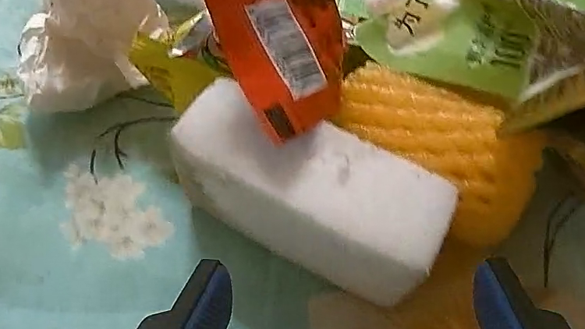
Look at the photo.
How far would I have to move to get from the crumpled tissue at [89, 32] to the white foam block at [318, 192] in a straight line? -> 0.106 m or so.
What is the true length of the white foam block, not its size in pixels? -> 0.081 m.
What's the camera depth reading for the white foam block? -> The camera is 0.128 m from the white foam block.
